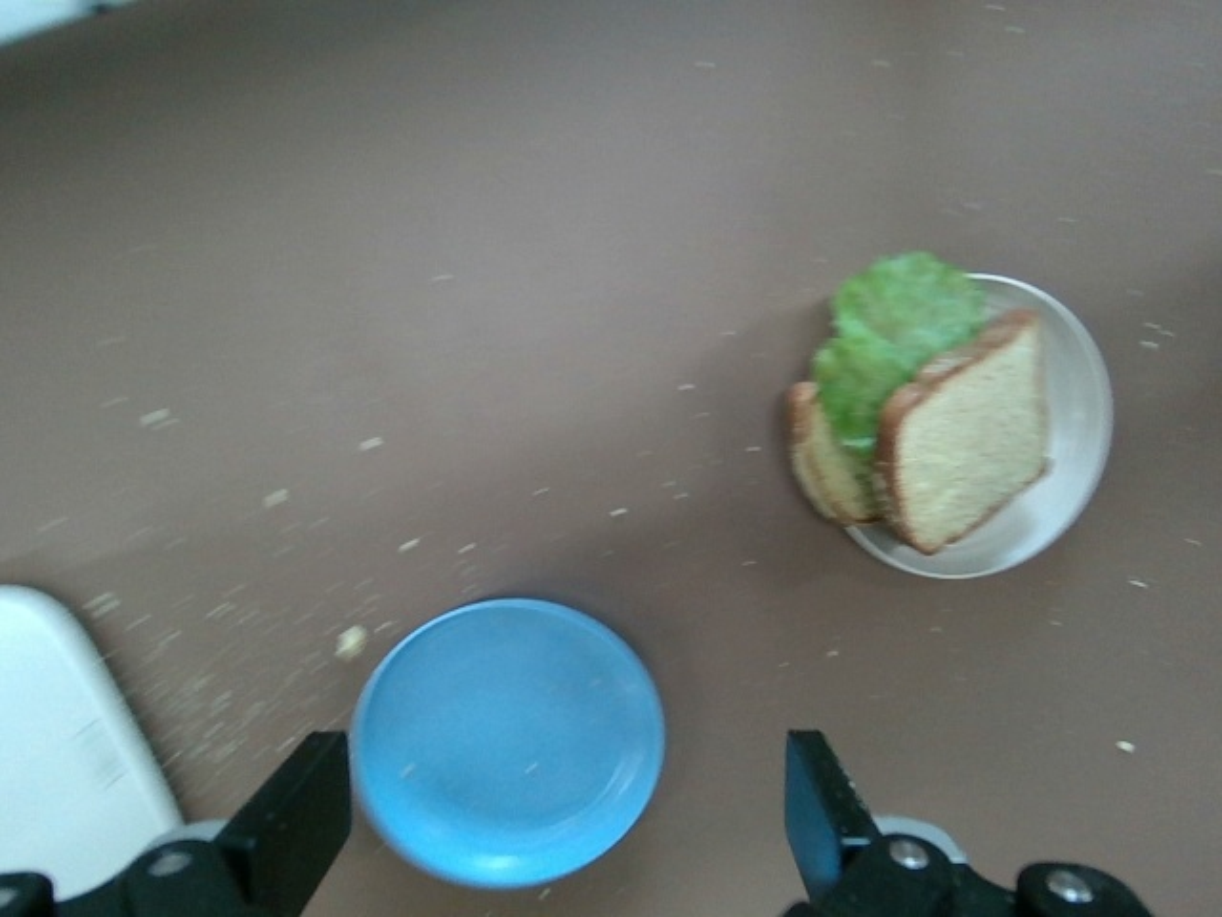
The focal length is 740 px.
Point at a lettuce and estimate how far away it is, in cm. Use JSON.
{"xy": [909, 306], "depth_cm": 43.2}
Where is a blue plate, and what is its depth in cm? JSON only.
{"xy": [510, 734], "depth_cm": 49.6}
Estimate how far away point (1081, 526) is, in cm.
51.9
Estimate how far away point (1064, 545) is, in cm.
52.0
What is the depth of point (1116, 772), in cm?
54.7
